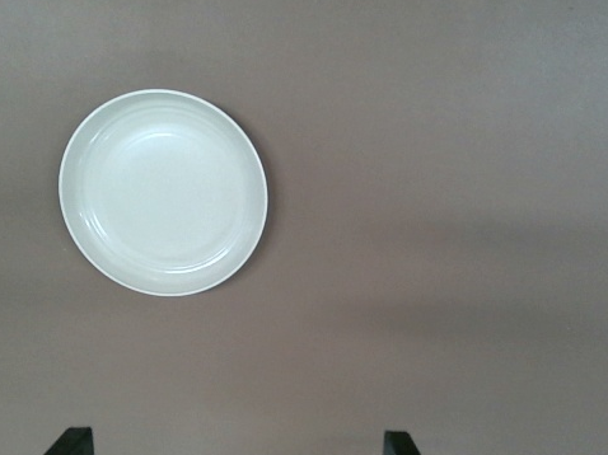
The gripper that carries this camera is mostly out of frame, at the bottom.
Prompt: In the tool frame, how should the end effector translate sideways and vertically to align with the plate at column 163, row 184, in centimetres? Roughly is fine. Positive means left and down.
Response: [10, -10]

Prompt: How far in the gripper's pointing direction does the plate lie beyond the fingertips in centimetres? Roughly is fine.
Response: 33

